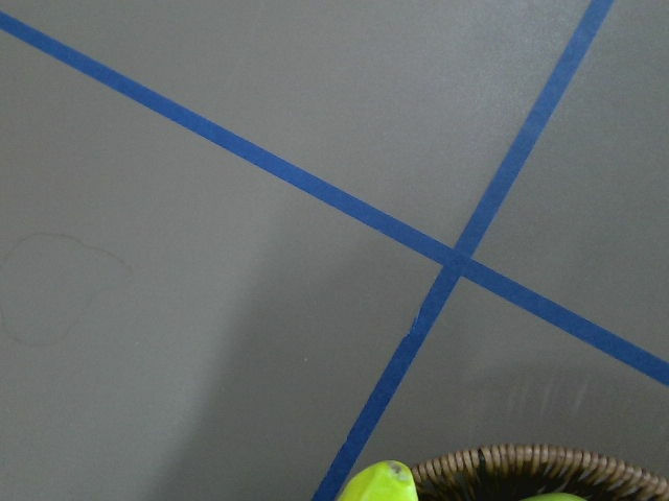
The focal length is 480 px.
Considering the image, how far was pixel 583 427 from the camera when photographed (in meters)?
0.236

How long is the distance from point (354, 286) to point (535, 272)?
9.2cm

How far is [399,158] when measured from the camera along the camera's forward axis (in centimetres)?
25.8

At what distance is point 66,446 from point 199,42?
246 millimetres

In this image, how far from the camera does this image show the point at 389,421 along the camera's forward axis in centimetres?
25.0

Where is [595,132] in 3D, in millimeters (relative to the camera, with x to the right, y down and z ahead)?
(132, -59, 244)

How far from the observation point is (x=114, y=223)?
0.280 meters

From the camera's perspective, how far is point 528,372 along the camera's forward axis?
0.241 m

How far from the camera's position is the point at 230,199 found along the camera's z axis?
271 mm

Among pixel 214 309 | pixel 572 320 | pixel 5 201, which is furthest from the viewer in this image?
pixel 5 201

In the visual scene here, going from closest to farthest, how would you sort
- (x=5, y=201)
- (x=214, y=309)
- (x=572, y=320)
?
(x=572, y=320) → (x=214, y=309) → (x=5, y=201)

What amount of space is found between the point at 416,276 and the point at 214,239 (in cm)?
11.3

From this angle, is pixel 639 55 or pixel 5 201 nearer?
pixel 639 55

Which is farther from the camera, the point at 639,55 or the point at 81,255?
the point at 81,255

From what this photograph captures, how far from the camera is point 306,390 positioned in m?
0.258

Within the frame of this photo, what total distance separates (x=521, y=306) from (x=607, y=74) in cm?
12.6

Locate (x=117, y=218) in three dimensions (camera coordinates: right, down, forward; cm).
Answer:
(-12.6, -1.8, 28.0)

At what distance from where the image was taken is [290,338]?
261mm

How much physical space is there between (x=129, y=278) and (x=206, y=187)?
0.226ft

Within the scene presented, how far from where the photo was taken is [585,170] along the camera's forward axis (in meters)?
0.244

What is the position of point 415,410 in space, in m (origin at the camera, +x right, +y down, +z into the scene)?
(0.042, 0.084, 0.248)

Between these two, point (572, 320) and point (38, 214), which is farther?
point (38, 214)

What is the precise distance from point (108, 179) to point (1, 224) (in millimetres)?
75
